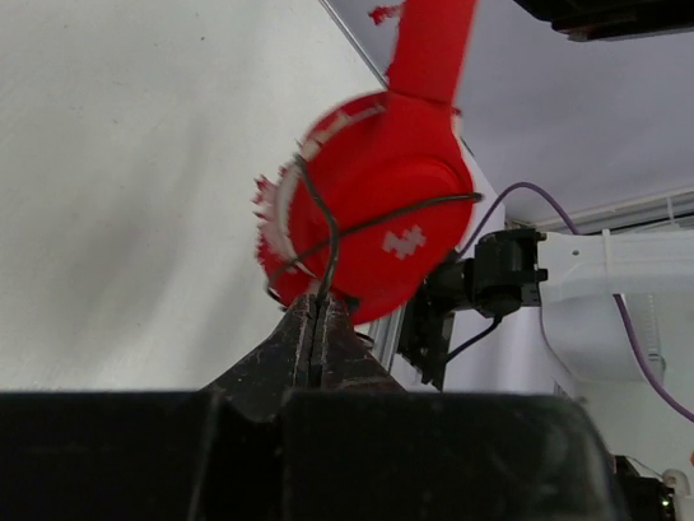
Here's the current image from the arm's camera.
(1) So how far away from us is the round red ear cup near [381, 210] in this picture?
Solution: Approx. 19.2 cm
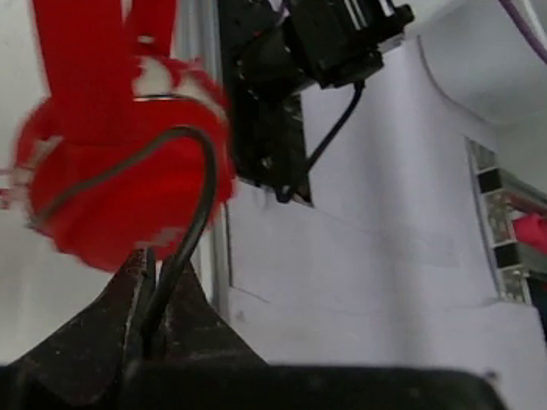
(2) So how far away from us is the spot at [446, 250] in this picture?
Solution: Approx. 76.7 cm
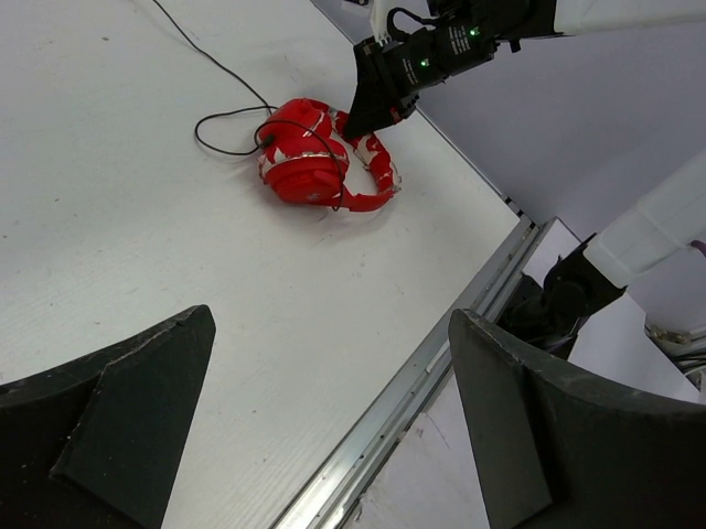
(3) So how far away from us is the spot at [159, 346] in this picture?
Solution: Approx. 11.0 cm
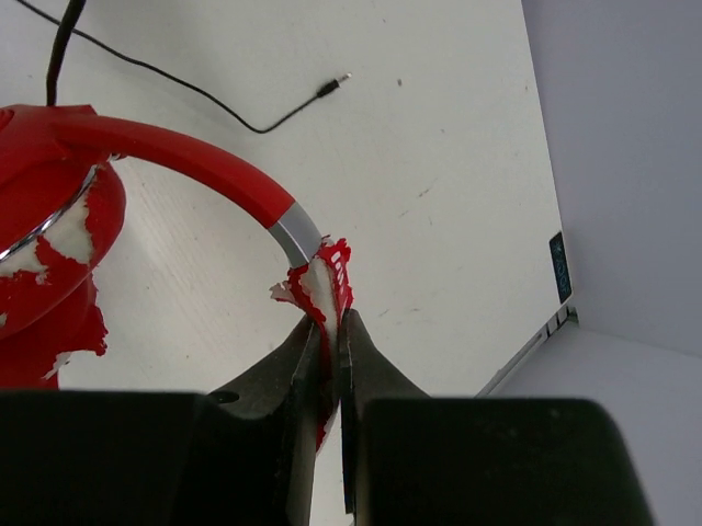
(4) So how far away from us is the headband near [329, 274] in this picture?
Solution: Approx. 11.9 cm
